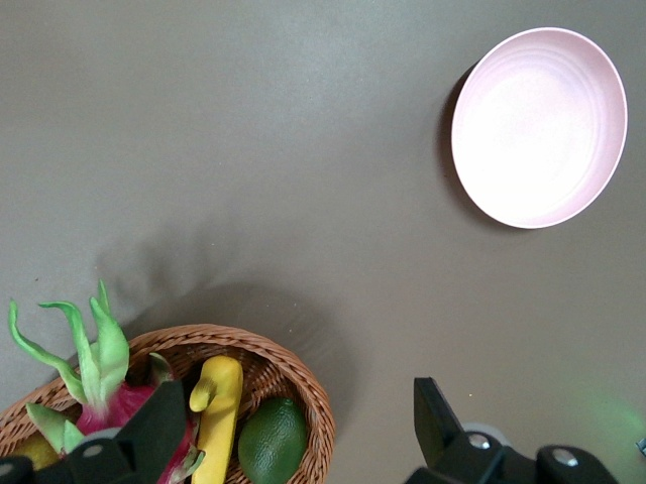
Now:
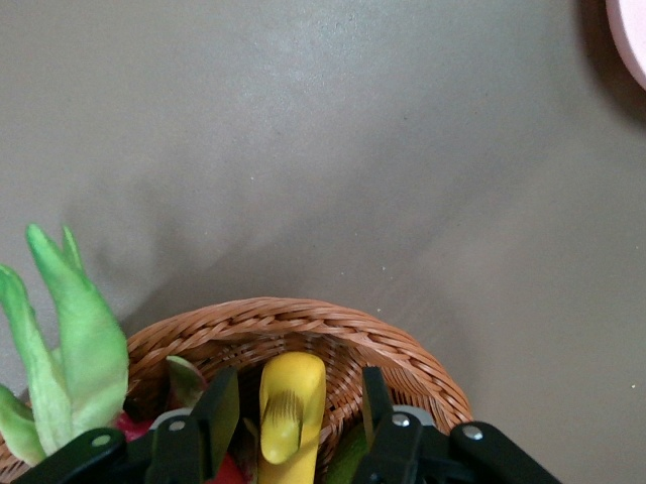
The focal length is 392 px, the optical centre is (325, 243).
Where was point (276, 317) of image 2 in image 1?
[212, 335]
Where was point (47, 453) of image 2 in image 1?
[87, 396]
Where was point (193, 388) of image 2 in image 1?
[163, 370]
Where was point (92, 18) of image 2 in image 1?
[122, 146]
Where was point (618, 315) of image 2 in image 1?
[461, 346]
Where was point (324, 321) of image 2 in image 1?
[240, 340]
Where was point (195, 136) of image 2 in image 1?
[179, 217]
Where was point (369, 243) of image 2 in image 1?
[286, 288]
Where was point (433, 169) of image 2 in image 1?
[332, 244]
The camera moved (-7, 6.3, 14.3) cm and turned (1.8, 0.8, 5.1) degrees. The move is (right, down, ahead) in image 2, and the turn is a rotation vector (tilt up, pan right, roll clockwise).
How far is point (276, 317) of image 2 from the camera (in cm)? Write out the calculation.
In image 1: (212, 335)
Lens distortion: small
With the camera's turn undone = (212, 335) rotated by (-1.8, -0.8, -5.1) degrees = (214, 359)
Disparity in x = 214 − 276 = -62 px
Pixels from centre = 214 − 325 = -111 px
Depth = (focal length × move right − pixels from centre × move ahead) ÷ disparity = (392 × (-7) − (-111) × 14.3) ÷ (-62) = (-2744 − (-1587.3)) ÷ (-62) = -1156.7 ÷ (-62) = 18.7 cm
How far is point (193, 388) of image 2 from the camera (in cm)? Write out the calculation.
In image 1: (163, 370)
Lens distortion: small
With the camera's turn undone = (163, 370) rotated by (-1.8, -0.8, -5.1) degrees = (167, 399)
Disparity in x = 167 − 193 = -26 px
Pixels from centre = 167 − 325 = -158 px
Depth = (focal length × move right − pixels from centre × move ahead) ÷ disparity = (392 × (-7) − (-158) × 14.3) ÷ (-26) = (-2744 − (-2259.4)) ÷ (-26) = -484.6 ÷ (-26) = 18.6 cm
